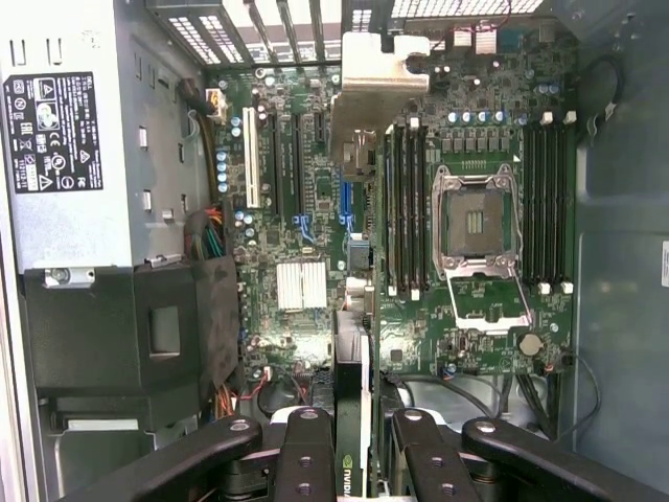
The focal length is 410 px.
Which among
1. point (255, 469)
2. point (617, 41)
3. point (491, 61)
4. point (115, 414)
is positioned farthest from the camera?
point (491, 61)

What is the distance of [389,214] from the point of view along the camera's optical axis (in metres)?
0.37

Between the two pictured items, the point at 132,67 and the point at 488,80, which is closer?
the point at 132,67

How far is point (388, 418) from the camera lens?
112 mm

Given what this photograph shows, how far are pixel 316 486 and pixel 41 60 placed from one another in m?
0.26

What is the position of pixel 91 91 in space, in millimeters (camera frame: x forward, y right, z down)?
(224, -133, -90)

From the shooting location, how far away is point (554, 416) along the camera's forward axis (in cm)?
39.7

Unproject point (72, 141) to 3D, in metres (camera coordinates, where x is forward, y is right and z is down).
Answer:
(0.226, -0.145, -0.063)

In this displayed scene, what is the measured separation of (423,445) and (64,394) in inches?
9.52

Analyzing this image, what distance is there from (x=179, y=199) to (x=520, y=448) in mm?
280

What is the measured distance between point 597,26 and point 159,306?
1.157ft

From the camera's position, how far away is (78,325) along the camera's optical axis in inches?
9.26

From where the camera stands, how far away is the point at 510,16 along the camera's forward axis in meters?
0.32

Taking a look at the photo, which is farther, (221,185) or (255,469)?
(221,185)

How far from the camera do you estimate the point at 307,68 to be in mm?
362

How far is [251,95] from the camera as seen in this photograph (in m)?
0.36

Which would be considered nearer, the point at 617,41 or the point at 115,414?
the point at 115,414

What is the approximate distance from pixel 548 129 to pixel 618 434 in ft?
0.84

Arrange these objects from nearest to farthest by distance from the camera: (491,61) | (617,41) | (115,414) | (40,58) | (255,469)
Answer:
(255,469)
(40,58)
(115,414)
(617,41)
(491,61)

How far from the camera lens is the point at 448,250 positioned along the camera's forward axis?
0.37 meters

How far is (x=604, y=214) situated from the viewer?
33.0cm

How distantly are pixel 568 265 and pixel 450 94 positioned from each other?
18.6 cm

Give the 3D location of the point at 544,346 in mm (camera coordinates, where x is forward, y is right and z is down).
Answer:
(376, 194, 84)
